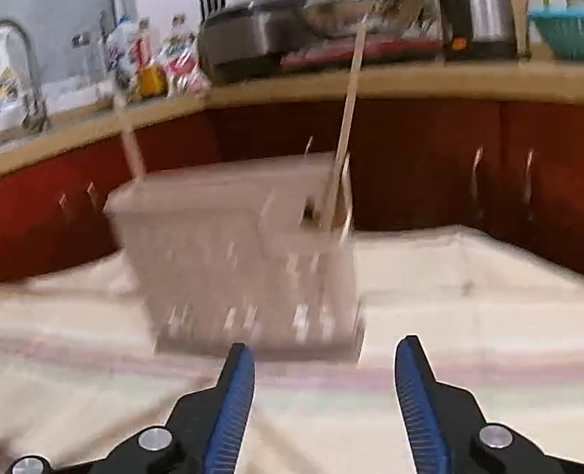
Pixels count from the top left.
Tell me how far into the scene the pale pink slotted utensil holder seen at (242, 255) sits, measured from the camera. Answer "not visible" if you can't see it.

Approximately 30.1 cm.

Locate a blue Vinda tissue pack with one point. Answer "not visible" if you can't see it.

not visible

Quick one: pixel (78, 172) nearer the lens than pixel (154, 392)? Return a boolean.

False

